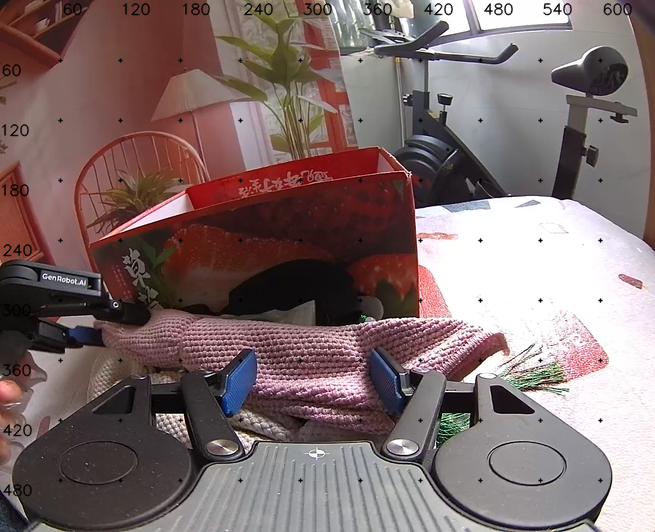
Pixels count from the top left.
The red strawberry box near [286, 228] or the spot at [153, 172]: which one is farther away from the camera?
the spot at [153, 172]
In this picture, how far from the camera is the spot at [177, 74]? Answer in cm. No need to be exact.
63 centimetres
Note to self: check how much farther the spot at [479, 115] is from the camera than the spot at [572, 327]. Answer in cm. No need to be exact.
78 centimetres
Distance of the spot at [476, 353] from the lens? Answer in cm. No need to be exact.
13 centimetres
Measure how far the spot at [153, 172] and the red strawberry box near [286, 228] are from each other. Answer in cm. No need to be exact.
72 centimetres
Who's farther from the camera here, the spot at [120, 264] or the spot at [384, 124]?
the spot at [384, 124]
